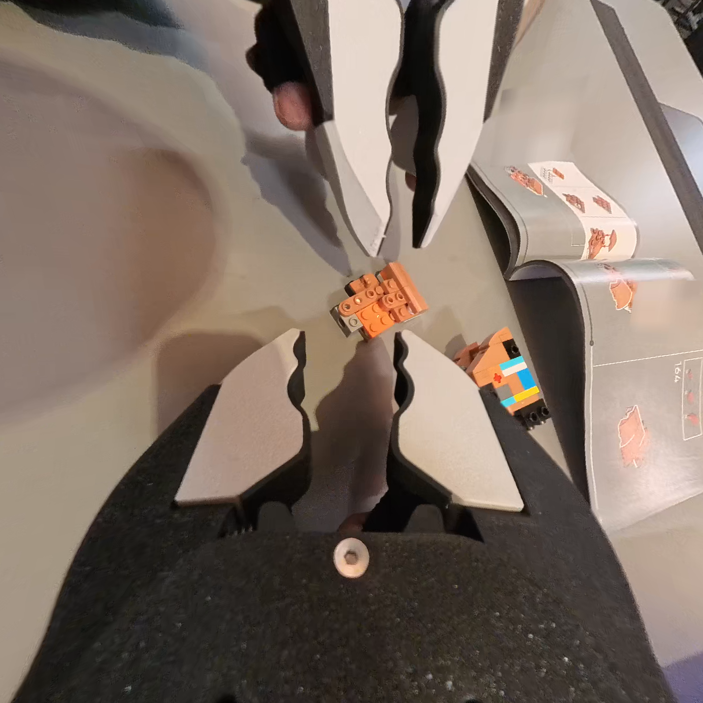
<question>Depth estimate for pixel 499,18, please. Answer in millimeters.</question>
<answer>111 millimeters</answer>
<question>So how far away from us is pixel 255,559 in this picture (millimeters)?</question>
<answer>49 millimeters</answer>
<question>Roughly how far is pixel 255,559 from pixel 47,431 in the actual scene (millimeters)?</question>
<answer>123 millimeters</answer>
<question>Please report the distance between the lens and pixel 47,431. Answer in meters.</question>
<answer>0.116 meters</answer>
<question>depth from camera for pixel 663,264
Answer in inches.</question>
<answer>8.1 inches</answer>
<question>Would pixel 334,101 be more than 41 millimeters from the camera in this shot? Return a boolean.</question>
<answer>true</answer>
